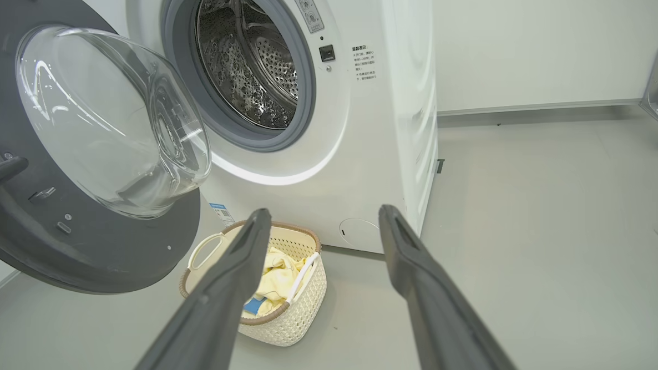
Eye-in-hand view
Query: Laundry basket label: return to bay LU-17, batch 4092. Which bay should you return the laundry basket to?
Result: The laundry basket should go to bay LU-17.
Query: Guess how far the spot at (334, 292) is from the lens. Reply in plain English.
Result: The depth is 64.7cm.
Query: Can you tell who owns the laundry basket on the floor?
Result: Can't tell from the photo.
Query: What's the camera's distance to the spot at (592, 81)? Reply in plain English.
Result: Approximately 86.7cm.
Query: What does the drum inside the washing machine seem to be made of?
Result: Shiny perforated metal.
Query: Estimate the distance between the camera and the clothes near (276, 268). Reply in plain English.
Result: Roughly 60.1cm.
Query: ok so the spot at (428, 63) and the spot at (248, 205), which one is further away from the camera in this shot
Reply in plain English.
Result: The farther one is the spot at (248, 205).
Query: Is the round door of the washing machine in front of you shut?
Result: No, the round door is swung open.
